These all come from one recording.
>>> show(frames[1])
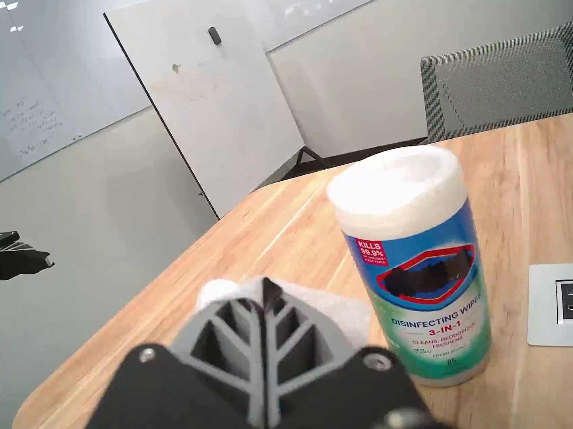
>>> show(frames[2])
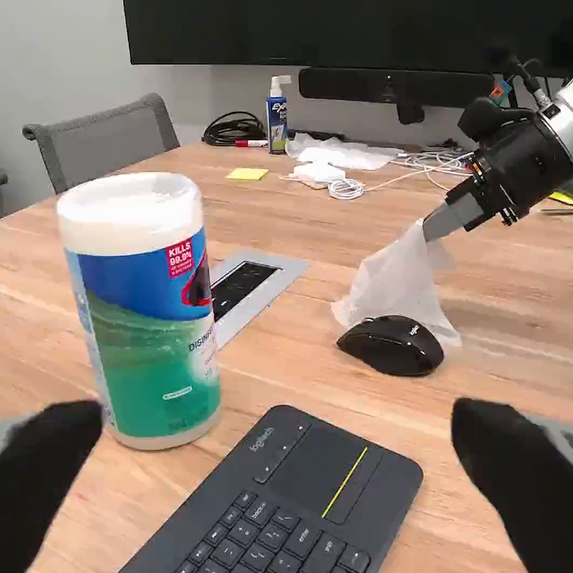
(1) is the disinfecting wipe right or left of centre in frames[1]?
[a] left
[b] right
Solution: b
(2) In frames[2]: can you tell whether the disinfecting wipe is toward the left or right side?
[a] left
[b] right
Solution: a
